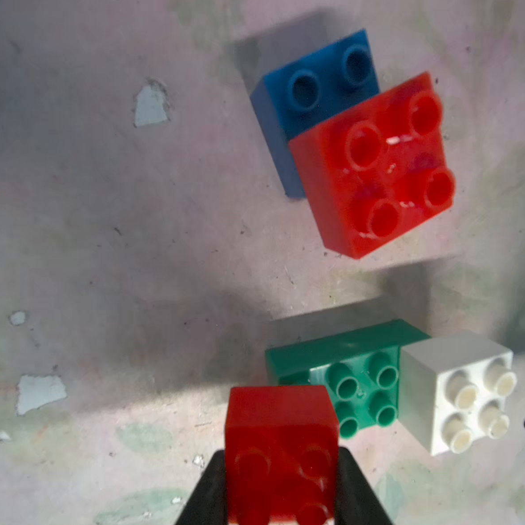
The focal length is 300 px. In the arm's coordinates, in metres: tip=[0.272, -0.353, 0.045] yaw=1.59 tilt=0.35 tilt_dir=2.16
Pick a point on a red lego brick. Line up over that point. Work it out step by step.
Red lego brick: pixel (282, 441)
Spot straight below the gripper: (281, 451)
Gap right in the image: about -0.004 m
Gap up in the image: about 0.015 m
Image right, in the arm's axes = (cos(yaw), sin(yaw)) = (cos(1.59), sin(1.59)) = (-0.019, 1.000)
Image up, in the arm's axes = (-sin(yaw), cos(yaw)) = (-1.000, -0.019)
Move = gap right * image right + gap up * image up = -0.004 * (-0.019, 1.000) + 0.015 * (-1.000, -0.019) = (-0.015, -0.004) m
Target = tip + move = (0.272, -0.353) + (-0.015, -0.004) = (0.257, -0.357) m
Distance to move = sqrt((-0.015)^2 + (-0.004)^2) = 0.016 m
Lined up before the move (within 0.02 m)? 0.016 < 0.02, so yes
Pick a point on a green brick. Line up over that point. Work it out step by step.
Green brick: pixel (357, 379)
Spot straight below the gripper: (281, 451)
Gap right in the image: about 0.032 m
Gap up in the image: about 0.012 m
Image right, in the arm's axes = (cos(yaw), sin(yaw)) = (cos(1.59), sin(1.59)) = (-0.019, 1.000)
Image up, in the arm's axes = (-sin(yaw), cos(yaw)) = (-1.000, -0.019)
Move = gap right * image right + gap up * image up = 0.032 * (-0.019, 1.000) + 0.012 * (-1.000, -0.019) = (-0.013, 0.032) m
Target = tip + move = (0.272, -0.353) + (-0.013, 0.032) = (0.259, -0.321) m
Distance to move = sqrt((-0.013)^2 + 0.032^2) = 0.035 m
Lined up before the move (within 0.02 m)? 0.035 >= 0.02, so no
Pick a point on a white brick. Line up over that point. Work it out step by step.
White brick: pixel (459, 394)
Spot straight below the gripper: (281, 451)
Gap right in the image: about 0.054 m
Gap up in the image: about 0.017 m
Image right, in the arm's axes = (cos(yaw), sin(yaw)) = (cos(1.59), sin(1.59)) = (-0.019, 1.000)
Image up, in the arm's axes = (-sin(yaw), cos(yaw)) = (-1.000, -0.019)
Move = gap right * image right + gap up * image up = 0.054 * (-0.019, 1.000) + 0.017 * (-1.000, -0.019) = (-0.018, 0.054) m
Target = tip + move = (0.272, -0.353) + (-0.018, 0.054) = (0.254, -0.299) m
Distance to move = sqrt((-0.018)^2 + 0.054^2) = 0.057 m
Lined up before the move (within 0.02 m)? 0.057 >= 0.02, so no
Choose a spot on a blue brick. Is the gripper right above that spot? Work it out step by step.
Blue brick: pixel (307, 88)
Spot straight below the gripper: (281, 451)
Gap right in the image: about 0.010 m
Gap up in the image: about 0.098 m
Image right, in the arm's axes = (cos(yaw), sin(yaw)) = (cos(1.59), sin(1.59)) = (-0.019, 1.000)
Image up, in the arm's axes = (-sin(yaw), cos(yaw)) = (-1.000, -0.019)
Move = gap right * image right + gap up * image up = 0.010 * (-0.019, 1.000) + 0.098 * (-1.000, -0.019) = (-0.098, 0.008) m
Target = tip + move = (0.272, -0.353) + (-0.098, 0.008) = (0.174, -0.345) m
Distance to move = sqrt((-0.098)^2 + 0.008^2) = 0.098 m
Lined up (within 0.02 m)? 0.098 >= 0.02, so no
